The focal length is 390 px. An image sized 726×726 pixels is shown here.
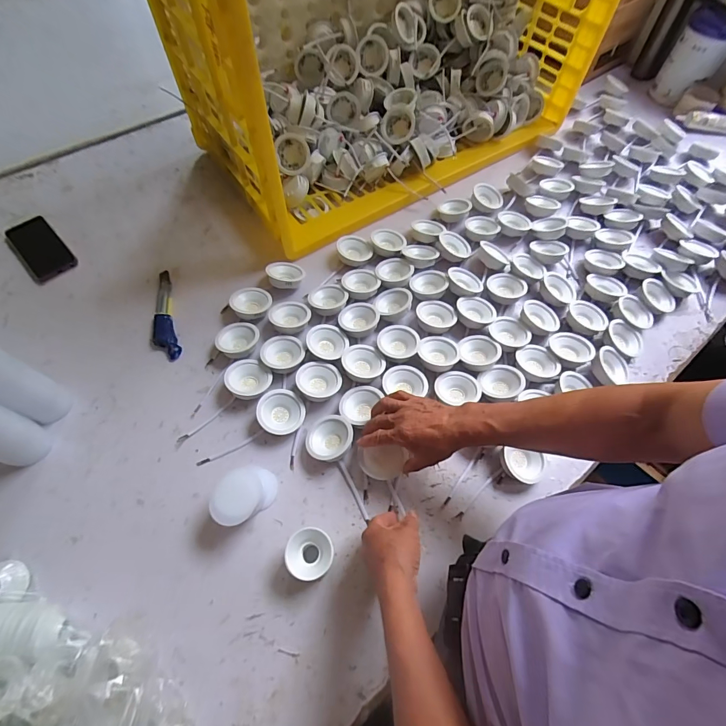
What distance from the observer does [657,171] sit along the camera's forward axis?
3.131 ft

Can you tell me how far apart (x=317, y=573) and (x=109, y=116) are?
129.0cm

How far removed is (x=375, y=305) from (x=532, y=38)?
86.2 cm

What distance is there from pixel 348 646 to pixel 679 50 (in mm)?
1596

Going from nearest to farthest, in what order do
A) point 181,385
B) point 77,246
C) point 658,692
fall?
point 658,692 < point 181,385 < point 77,246

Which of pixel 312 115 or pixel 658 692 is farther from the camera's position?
pixel 312 115

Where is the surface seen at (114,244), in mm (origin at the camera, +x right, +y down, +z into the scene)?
(-509, -243, 789)

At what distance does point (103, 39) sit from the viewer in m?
1.231

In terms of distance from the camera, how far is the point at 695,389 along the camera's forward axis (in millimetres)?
345

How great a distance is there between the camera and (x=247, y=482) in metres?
0.514

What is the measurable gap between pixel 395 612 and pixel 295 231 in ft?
2.144

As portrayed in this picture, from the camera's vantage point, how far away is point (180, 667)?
0.465m

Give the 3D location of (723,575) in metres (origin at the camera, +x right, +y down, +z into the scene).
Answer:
(0.163, 0.096, 0.174)

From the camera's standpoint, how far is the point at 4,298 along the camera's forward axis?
2.334 ft

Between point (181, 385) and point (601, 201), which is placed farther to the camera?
point (601, 201)

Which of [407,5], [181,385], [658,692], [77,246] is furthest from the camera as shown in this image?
[407,5]

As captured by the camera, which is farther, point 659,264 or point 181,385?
point 659,264

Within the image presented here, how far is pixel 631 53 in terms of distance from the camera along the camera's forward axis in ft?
3.960

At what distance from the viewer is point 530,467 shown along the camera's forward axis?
57.1cm

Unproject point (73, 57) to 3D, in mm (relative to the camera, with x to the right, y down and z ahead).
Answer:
(-905, -956, 1206)

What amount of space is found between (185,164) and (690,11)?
1377 mm

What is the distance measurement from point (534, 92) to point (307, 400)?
99.4 cm

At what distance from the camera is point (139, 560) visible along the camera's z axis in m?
0.520
